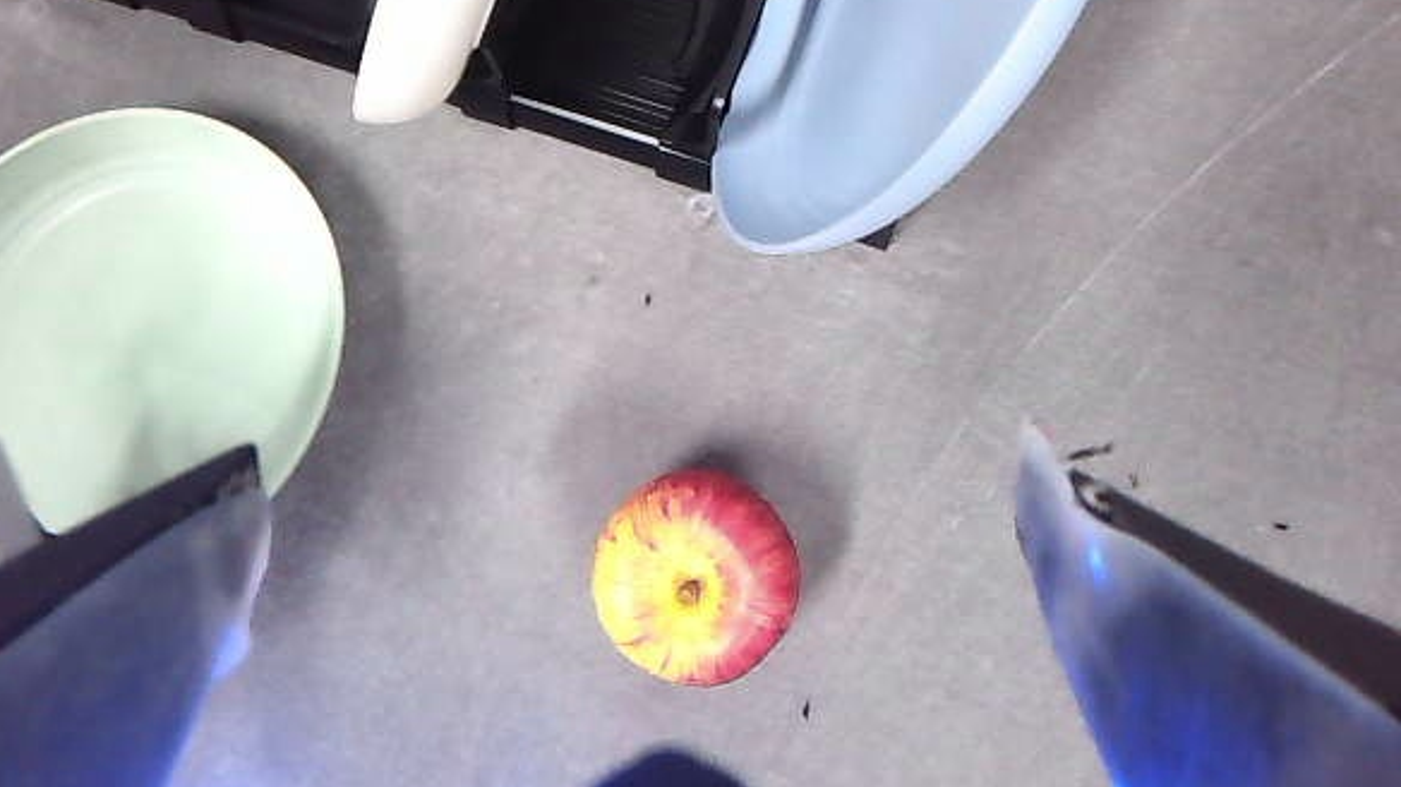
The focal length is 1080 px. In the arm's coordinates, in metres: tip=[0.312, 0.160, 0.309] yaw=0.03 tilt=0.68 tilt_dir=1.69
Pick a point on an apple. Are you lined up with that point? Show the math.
Apple: pixel (694, 581)
Going straight down, the gripper lands at: (698, 556)
Offset right in the image ≈ -0.001 m
Offset up in the image ≈ -0.008 m
Image right, in the arm's axes = (cos(yaw), sin(yaw)) = (cos(0.03), sin(0.03)) = (1.000, 0.030)
Image up, in the arm's axes = (-sin(yaw), cos(yaw)) = (-0.030, 1.000)
Move = offset right * image right + offset up * image up = -0.001 * (1.000, 0.030) + (-0.008) * (-0.030, 1.000) = (-0.001, -0.008) m
Target = tip + move = (0.312, 0.160) + (-0.001, -0.008) = (0.311, 0.152) m
Length of the move = sqrt((-0.001)^2 + (-0.008)^2) = 0.008 m
Lined up (within 0.02 m)? 0.008 < 0.02, so yes
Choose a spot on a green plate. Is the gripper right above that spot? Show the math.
Green plate: pixel (118, 305)
Going straight down, the gripper lands at: (698, 556)
Offset right in the image ≈ -0.244 m
Offset up in the image ≈ 0.104 m
Image right, in the arm's axes = (cos(yaw), sin(yaw)) = (cos(0.03), sin(0.03)) = (1.000, 0.030)
Image up, in the arm's axes = (-sin(yaw), cos(yaw)) = (-0.030, 1.000)
Move = offset right * image right + offset up * image up = -0.244 * (1.000, 0.030) + 0.104 * (-0.030, 1.000) = (-0.247, 0.097) m
Target = tip + move = (0.312, 0.160) + (-0.247, 0.097) = (0.065, 0.257) m
Length of the move = sqrt((-0.247)^2 + 0.097^2) = 0.265 m
Lined up (within 0.02 m)? 0.265 >= 0.02, so no
